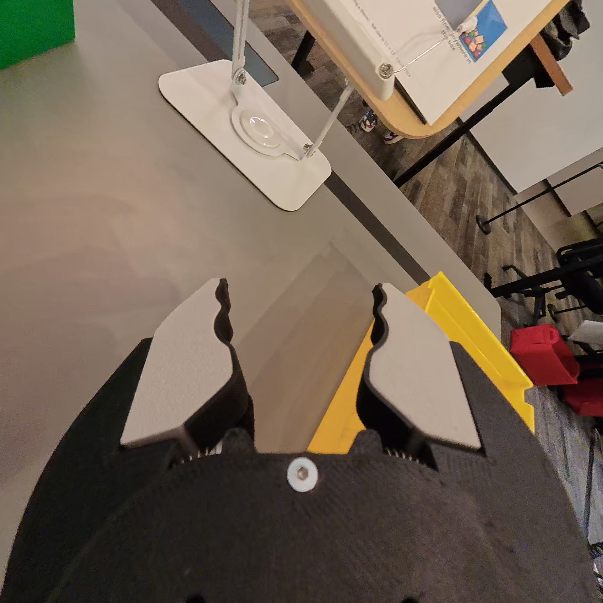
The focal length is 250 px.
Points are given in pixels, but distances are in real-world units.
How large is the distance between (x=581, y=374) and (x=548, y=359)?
0.816 meters

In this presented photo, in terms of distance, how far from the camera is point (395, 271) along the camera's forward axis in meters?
0.441

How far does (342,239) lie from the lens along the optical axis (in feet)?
1.292

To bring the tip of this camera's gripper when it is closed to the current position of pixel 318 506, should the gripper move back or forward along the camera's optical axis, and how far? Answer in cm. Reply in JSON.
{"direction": "back", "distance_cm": 9.8}

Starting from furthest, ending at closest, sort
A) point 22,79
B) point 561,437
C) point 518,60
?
point 561,437, point 518,60, point 22,79

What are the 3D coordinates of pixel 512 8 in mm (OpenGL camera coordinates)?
(188, 261, -226)

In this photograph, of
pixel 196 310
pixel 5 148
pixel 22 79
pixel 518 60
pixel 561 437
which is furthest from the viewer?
pixel 561 437

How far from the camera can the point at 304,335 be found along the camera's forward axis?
0.301m

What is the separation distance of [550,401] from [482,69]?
3100mm

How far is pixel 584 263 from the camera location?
1742mm

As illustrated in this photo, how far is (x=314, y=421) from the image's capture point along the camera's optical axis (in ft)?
0.896

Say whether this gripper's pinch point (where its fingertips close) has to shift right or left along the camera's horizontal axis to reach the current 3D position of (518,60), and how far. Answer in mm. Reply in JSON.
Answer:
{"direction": "right", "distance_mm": 898}

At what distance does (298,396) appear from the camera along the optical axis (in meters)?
0.272

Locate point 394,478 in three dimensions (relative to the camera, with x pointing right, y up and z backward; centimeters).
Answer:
(1.8, -3.4, -4.9)

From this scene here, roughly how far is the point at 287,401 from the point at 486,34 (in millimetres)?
395

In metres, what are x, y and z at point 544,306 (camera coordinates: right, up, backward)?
(2.443, -0.049, -2.548)

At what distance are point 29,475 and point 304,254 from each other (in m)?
0.309

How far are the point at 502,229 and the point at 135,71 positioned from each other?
154.67 inches

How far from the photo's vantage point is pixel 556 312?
305.7cm

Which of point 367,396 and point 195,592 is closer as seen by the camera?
point 195,592

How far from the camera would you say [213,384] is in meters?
0.071

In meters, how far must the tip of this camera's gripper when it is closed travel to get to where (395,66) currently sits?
0.238

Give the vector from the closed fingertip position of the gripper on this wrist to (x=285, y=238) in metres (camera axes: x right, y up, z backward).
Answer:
(-0.021, 0.074, -0.192)

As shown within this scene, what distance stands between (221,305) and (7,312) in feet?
0.625

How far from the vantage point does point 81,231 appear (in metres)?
0.217

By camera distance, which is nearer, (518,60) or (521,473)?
(521,473)
